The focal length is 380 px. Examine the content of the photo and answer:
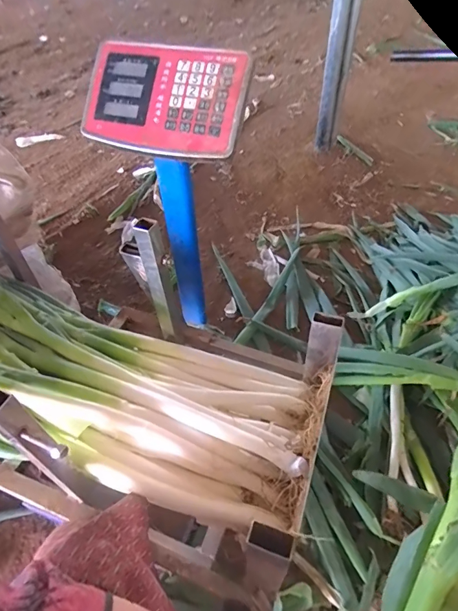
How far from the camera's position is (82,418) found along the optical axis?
49.4 centimetres

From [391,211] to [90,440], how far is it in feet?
4.412

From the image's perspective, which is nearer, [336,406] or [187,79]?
[187,79]

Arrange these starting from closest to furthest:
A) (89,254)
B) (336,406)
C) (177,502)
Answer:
(177,502)
(336,406)
(89,254)

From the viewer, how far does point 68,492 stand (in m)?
0.502

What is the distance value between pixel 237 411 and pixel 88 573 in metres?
0.291

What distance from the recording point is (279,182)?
1.659 m

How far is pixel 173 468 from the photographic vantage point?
497 millimetres

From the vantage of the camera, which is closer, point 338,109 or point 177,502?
point 177,502

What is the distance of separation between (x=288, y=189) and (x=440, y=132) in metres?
0.956

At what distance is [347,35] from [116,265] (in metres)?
1.236

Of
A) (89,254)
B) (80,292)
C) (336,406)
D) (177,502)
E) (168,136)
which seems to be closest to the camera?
(177,502)

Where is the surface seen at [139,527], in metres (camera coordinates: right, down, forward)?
(-0.099, 0.246, 0.421)

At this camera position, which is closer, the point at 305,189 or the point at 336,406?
the point at 336,406

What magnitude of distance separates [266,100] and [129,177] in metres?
1.132

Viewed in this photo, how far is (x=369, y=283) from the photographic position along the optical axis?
3.941 feet

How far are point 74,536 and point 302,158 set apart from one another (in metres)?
1.709

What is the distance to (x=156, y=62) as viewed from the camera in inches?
22.08

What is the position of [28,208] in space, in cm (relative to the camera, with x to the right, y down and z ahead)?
(-48.5, -23.5, 92.0)

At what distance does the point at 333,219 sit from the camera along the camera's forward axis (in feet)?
4.869

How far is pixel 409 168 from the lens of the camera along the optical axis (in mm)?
1733

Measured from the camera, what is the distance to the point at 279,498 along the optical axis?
0.438 meters

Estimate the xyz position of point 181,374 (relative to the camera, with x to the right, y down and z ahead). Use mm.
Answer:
(-78, 112, 621)
